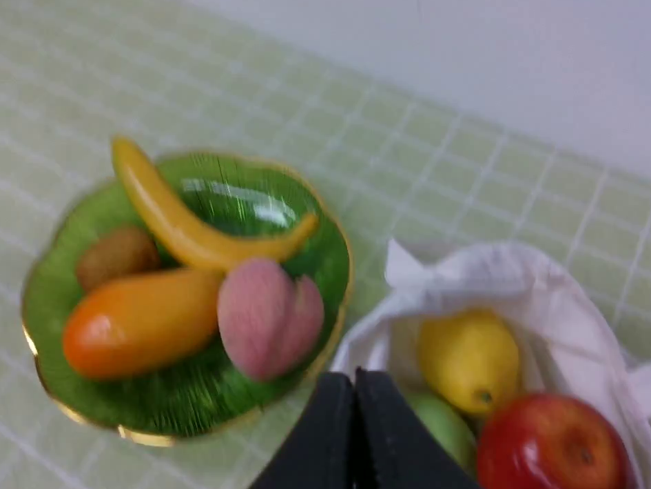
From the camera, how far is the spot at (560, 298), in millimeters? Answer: Approximately 412 millimeters.
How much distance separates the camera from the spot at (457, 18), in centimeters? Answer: The spot at (457, 18) sits about 58.6 centimeters away.
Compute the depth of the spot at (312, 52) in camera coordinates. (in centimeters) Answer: The spot at (312, 52) sits about 73.0 centimeters away.
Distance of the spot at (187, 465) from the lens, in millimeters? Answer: Approximately 427 millimeters.
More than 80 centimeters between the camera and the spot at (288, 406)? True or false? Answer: false
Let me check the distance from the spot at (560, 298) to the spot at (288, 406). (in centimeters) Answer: 20.2 centimeters or so.
